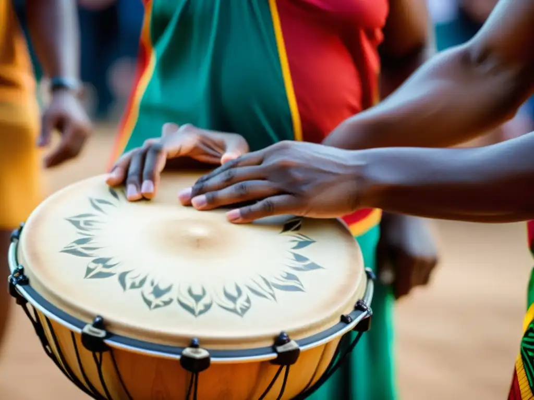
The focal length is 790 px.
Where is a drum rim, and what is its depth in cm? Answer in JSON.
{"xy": [176, 351], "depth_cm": 75.3}
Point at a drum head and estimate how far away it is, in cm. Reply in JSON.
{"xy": [188, 269], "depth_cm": 83.2}
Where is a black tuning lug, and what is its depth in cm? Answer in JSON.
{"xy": [95, 336], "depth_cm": 75.5}
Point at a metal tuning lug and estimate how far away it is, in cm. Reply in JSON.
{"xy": [195, 358], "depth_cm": 74.3}
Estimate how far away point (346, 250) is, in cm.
91.4
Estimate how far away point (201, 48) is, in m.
1.07
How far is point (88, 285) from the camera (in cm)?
79.8
